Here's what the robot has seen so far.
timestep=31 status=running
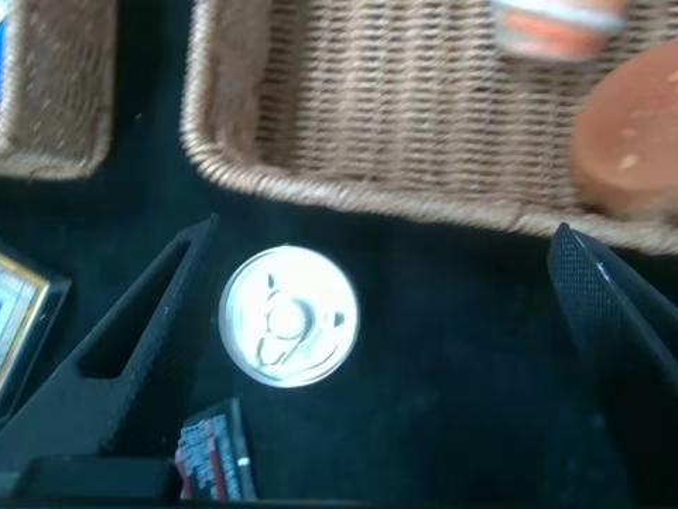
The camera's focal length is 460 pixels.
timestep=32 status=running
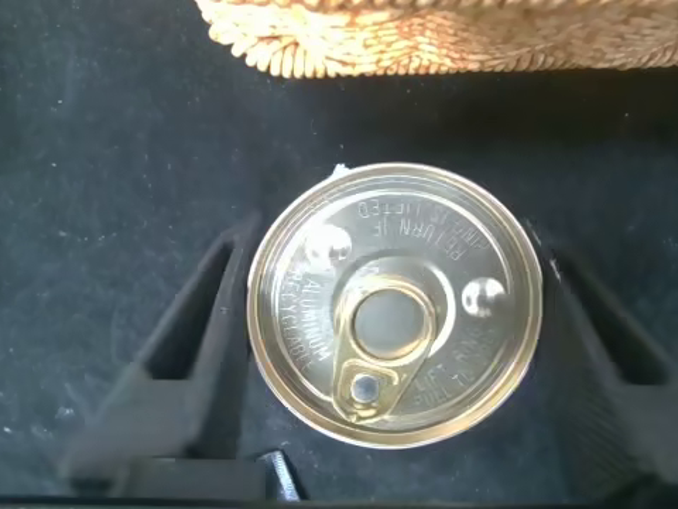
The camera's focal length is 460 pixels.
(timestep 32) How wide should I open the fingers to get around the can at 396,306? Around 7.1 cm.
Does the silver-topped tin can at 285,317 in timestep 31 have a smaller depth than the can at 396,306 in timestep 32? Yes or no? No.
